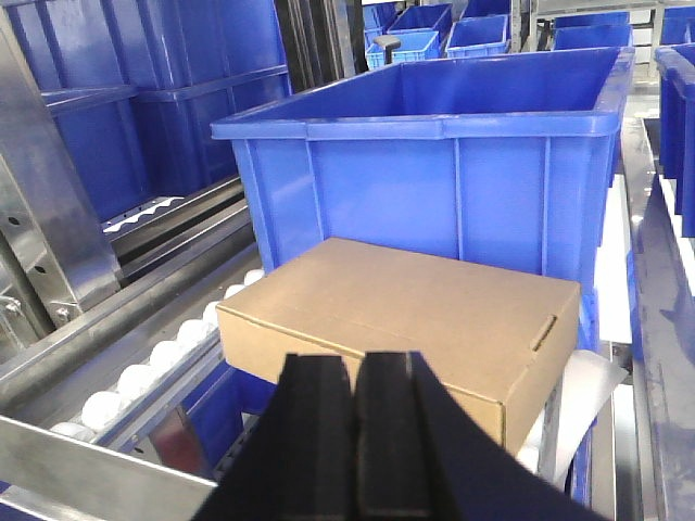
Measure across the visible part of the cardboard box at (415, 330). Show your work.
True span ≈ 23.0 cm
Opposite edges: (257, 283), (560, 373)
Span in pixels = sqrt((560 - 257)^2 + (373 - 283)^2) = 316 px
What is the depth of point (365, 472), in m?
0.08
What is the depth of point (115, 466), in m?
0.33
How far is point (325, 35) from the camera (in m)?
0.89
